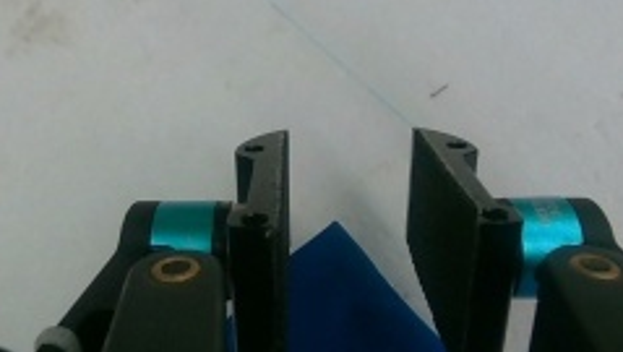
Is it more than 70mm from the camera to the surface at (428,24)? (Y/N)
Y
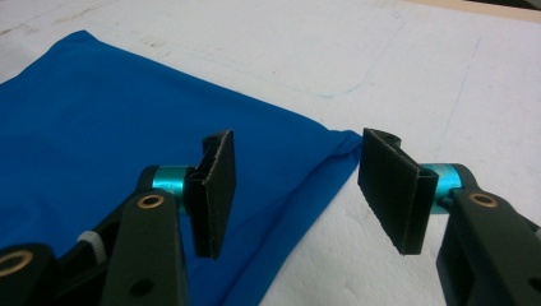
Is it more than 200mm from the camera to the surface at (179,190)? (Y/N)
N
